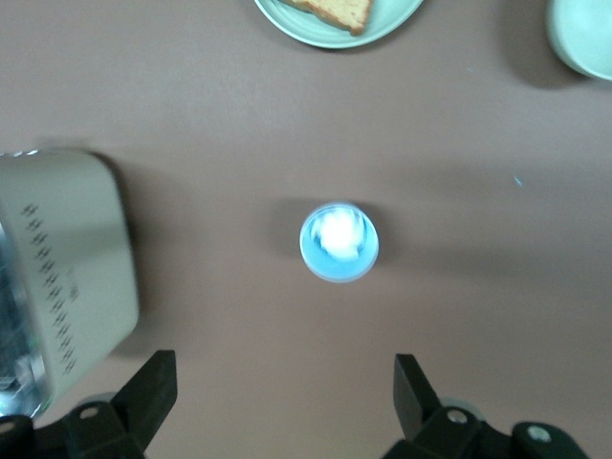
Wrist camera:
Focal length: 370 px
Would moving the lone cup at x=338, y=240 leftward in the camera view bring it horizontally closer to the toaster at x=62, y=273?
yes

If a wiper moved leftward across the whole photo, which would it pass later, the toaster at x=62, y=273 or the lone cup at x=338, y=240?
the toaster

